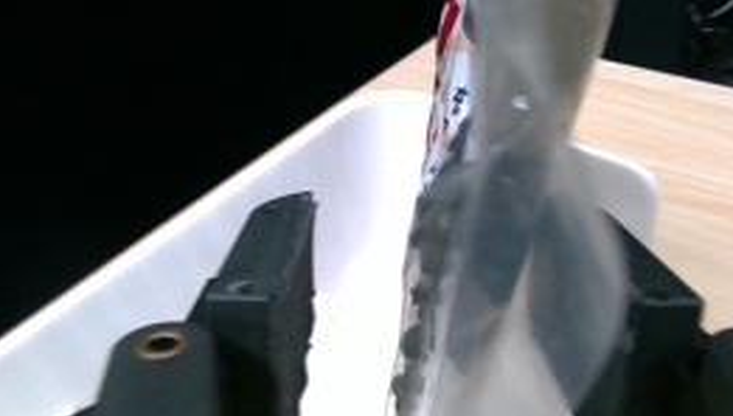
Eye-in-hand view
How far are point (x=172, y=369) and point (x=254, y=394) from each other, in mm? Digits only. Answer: 14
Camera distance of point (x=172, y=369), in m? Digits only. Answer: 0.065
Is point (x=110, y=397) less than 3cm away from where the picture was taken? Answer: No.
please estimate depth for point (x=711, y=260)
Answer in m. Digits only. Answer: 0.280
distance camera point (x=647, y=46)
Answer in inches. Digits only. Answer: 47.6
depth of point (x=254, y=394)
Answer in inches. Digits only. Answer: 3.0
